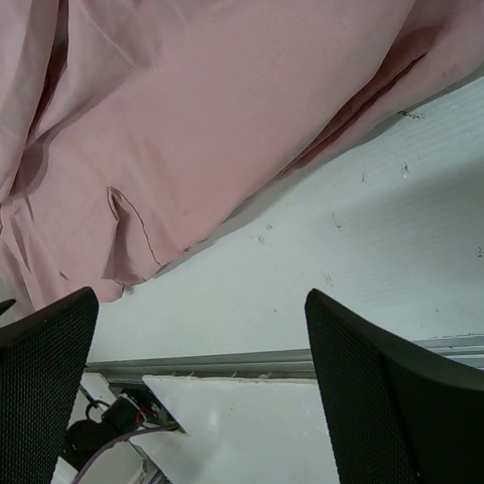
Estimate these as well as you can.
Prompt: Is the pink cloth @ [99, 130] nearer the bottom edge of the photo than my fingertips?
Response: no

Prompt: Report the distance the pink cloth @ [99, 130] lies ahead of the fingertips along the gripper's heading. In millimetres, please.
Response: 183

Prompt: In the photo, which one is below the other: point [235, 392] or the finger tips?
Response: point [235, 392]

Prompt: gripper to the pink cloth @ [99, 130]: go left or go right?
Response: left

